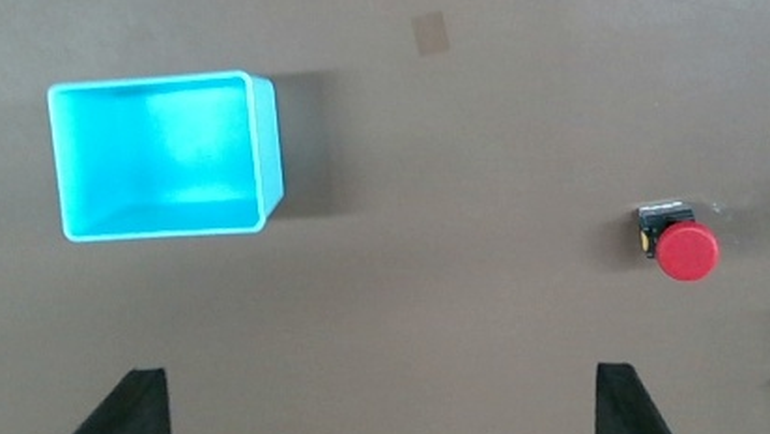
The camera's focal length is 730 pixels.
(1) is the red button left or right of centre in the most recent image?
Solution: right
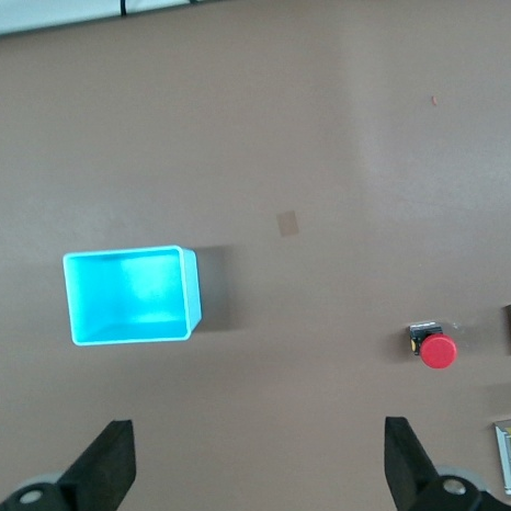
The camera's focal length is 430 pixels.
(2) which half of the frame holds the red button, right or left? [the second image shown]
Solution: right
